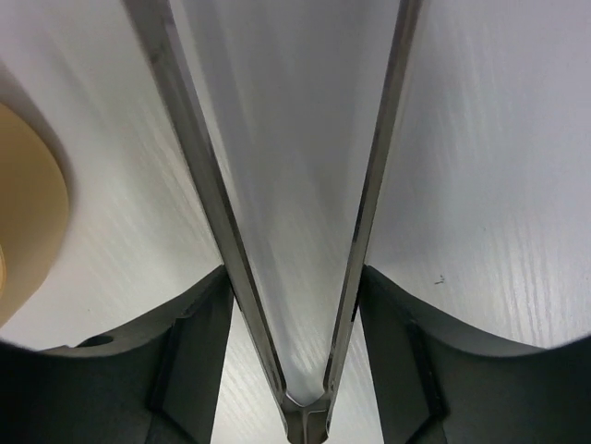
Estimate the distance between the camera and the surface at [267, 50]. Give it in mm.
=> 112
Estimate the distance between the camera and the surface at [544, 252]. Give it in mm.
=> 146
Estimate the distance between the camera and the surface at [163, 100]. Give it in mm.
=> 121
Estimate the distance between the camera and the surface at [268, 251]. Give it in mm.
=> 151
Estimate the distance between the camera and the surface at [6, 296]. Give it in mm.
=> 117
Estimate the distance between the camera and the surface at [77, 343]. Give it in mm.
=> 184
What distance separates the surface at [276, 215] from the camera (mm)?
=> 142
